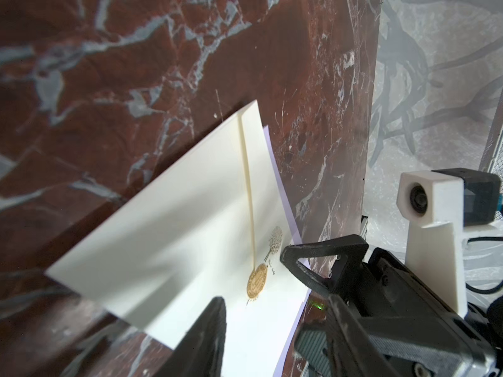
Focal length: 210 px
How far laterally do the gripper fingers have to travel to be aligned with the gold seal at pixel (257, 279) (mm)?
Measured sideways from the fingers, the position of the gold seal at pixel (257, 279) is 14 millimetres to the left.
How much more forward travel do the fingers need to be level with the gold seal at pixel (257, 279) (mm)?
The fingertips would come level with the gold seal at pixel (257, 279) after a forward move of 54 millimetres.
For the gripper to line up with the cream paper envelope at pixel (167, 255), what vertical move in the tool frame is needed (mm)?
The TCP, moving up or down in the tool frame to center on the cream paper envelope at pixel (167, 255), needs to go 18 millimetres up.
Operator check: the cream paper envelope at pixel (167, 255) left or right of TCP?
Compared with the jaws, the cream paper envelope at pixel (167, 255) is off to the left.
